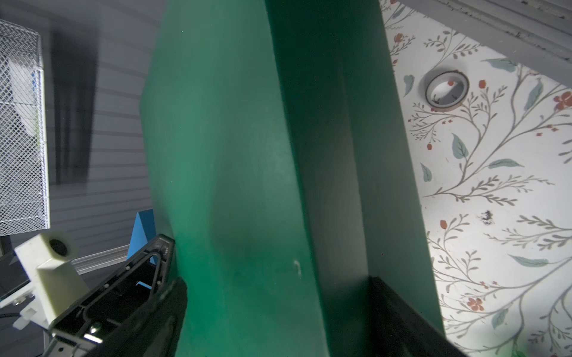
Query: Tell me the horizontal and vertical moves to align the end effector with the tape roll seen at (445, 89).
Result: Right by 222 mm, then up by 64 mm
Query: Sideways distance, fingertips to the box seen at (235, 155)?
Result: Left by 19 mm
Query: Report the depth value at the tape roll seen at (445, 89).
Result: ~267 mm
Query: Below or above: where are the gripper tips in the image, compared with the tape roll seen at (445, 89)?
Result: Below
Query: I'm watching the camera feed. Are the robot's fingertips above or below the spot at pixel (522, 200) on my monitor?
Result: Below
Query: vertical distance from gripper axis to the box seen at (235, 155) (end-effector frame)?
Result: Up by 56 mm
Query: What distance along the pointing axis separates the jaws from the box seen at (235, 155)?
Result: ~21 mm
